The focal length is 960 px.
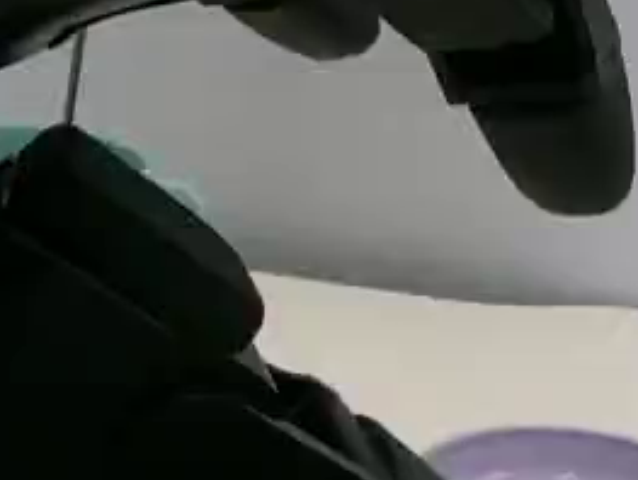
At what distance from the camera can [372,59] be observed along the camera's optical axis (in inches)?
23.33

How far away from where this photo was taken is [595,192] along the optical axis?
5.78 inches

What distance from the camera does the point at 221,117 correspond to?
60.2 cm

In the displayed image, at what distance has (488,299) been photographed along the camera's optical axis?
668 millimetres

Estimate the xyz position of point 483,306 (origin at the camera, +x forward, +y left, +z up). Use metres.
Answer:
(0.619, -0.107, -0.043)

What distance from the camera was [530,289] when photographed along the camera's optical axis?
66.7 centimetres

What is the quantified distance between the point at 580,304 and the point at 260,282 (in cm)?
23.8

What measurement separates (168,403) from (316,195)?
0.530 m

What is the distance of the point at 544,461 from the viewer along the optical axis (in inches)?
16.13

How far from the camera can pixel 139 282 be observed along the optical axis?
0.099 m

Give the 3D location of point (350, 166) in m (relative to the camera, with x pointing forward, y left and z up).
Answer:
(0.621, -0.021, 0.048)

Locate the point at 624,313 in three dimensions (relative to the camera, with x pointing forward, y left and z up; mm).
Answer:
(648, -211, -52)

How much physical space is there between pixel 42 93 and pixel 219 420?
0.521m

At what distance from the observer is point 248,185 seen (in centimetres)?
62.1

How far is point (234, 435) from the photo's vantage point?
0.334 feet

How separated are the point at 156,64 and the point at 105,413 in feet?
1.677

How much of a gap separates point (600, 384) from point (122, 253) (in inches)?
18.68
